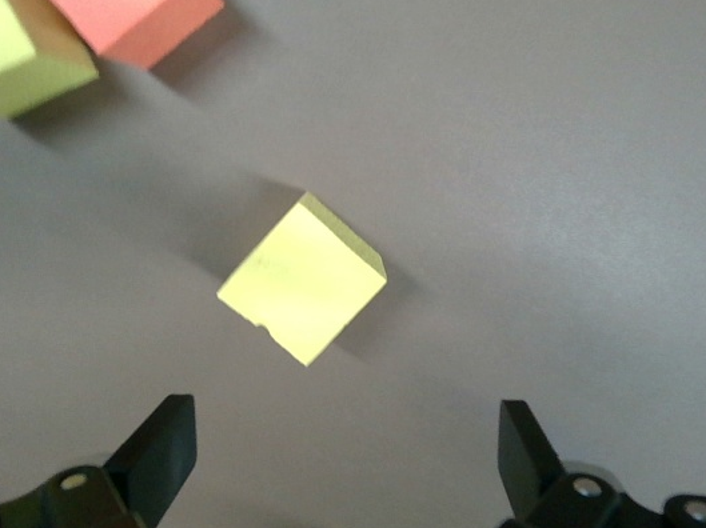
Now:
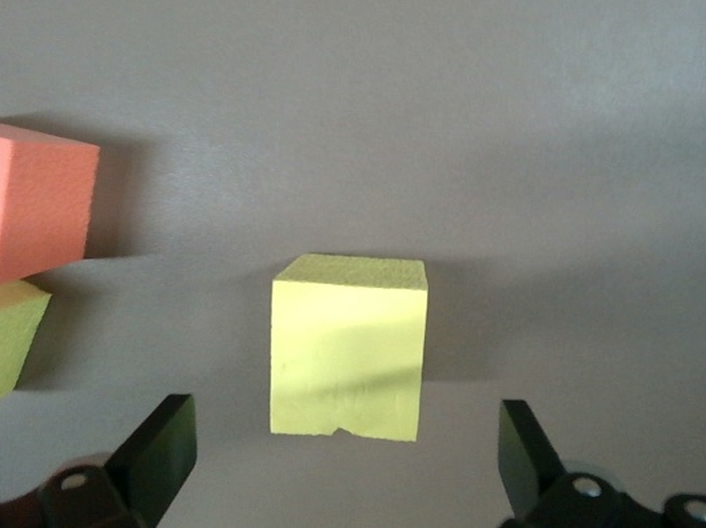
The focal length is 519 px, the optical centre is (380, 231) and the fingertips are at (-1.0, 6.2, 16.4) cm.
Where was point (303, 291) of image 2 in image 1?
[311, 222]
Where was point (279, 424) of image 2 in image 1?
[226, 294]
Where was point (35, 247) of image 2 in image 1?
[137, 44]
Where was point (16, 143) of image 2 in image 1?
out of view
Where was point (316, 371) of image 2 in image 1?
[279, 279]
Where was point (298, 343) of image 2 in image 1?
[282, 253]
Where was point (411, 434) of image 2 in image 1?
[306, 360]
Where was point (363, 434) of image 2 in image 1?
[276, 339]
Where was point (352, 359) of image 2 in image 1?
[308, 288]
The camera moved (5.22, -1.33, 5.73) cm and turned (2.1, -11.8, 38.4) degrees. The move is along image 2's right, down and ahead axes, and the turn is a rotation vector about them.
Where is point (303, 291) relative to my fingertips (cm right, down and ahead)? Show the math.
In image 1: (311, 222)
Lens distortion: small
Without the rotation = (311, 222) rotated by (-2.1, 11.8, -38.4) degrees = (426, 250)
Disparity in x = 426 - 303 = 123 px
Pixels from centre = 426 - 380 = 46 px
Depth = (focal length * move right - pixels from centre * move ahead) / disparity = (519 * 5.22 - 46 * 5.73) / 123 = (2709.18 - 263.58) / 123 = 2445.6 / 123 = 19.9 cm
Right of the camera = (x - centre x) * depth / focal length = (303 - 380) * 19.9 / 519 = -3.0 cm
Down from the camera = (y - centre y) * depth / focal length = (291 - 231) * 19.9 / 519 = 2.3 cm
Offset = (right, down, depth) - fingertips = (-3.0, 2.3, 19.9) - (-1.0, 6.2, 16.4) = (-2.0, -3.9, 3.5) cm
Between the fingers? no
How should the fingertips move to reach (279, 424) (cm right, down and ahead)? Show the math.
In image 1: (226, 294)
Lens distortion: small
Without the rotation = (226, 294) rotated by (-2.1, 11.8, -38.4) degrees = (405, 357)
Disparity in x = 405 - 279 = 126 px
Pixels from centre = 405 - 380 = 25 px
Depth = (focal length * move right - pixels from centre * move ahead) / disparity = (519 * 5.22 - 25 * 5.73) / 126 = (2709.18 - 143.25) / 126 = 2565.93 / 126 = 20.4 cm
Right of the camera = (x - centre x) * depth / focal length = (279 - 380) * 20.4 / 519 = -4.0 cm
Down from the camera = (y - centre y) * depth / focal length = (424 - 231) * 20.4 / 519 = 7.6 cm
Offset = (right, down, depth) - fingertips = (-4.0, 7.6, 20.4) - (-1.0, 6.2, 16.4) = (-3.0, 1.4, 4.0) cm
Between the fingers? no
